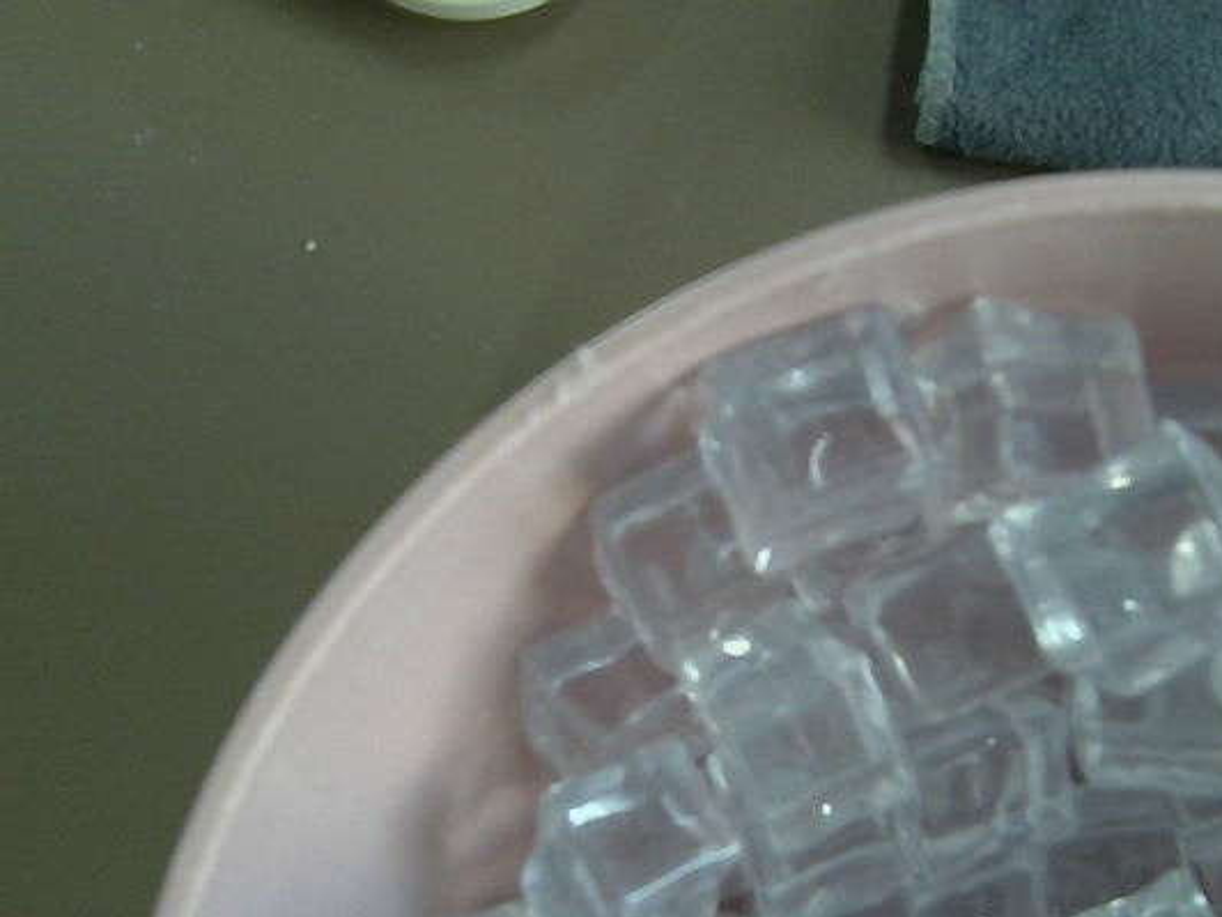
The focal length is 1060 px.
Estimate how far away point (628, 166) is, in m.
0.230
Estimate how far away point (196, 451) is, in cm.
22.1
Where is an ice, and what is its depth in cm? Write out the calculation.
Position in the image: (1151, 561)
Edges: (1102, 466), (1191, 663)
Span in pixels = √((1191 - 1102)² + (663 - 466)²) = 216 px
True span ≈ 3.0 cm
Depth = focal length · true span / span in pixels = 1060 · 3.0 / 216 = 14.7 cm
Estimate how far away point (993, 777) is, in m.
0.153
